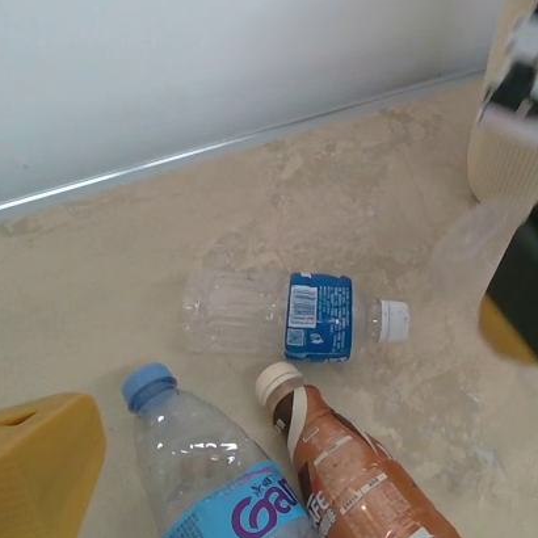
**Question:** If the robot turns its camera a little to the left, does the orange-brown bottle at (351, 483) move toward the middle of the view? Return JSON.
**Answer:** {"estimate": "no"}

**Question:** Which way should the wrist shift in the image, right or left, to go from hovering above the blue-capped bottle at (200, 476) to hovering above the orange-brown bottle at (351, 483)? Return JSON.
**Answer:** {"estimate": "right"}

